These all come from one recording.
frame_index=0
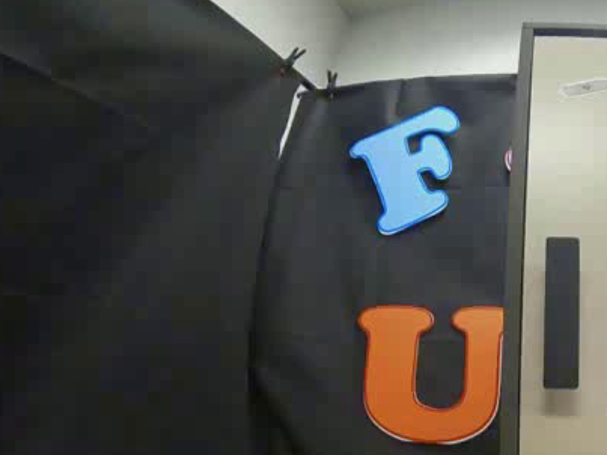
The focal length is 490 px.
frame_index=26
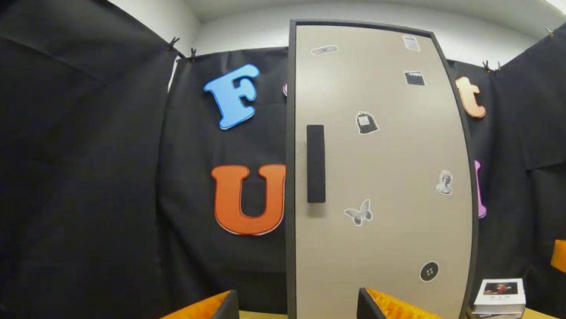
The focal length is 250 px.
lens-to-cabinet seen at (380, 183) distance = 40.5 centimetres.
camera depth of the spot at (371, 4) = 147.5 centimetres.
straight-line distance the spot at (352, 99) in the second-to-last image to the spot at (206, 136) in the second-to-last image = 42.3 centimetres.
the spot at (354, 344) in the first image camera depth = 93.0 centimetres.
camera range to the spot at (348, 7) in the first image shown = 203.1 centimetres.
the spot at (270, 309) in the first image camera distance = 101.2 centimetres.
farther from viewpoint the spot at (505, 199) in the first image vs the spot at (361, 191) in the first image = The spot at (361, 191) in the first image.
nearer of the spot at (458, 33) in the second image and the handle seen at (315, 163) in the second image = The handle seen at (315, 163) in the second image.
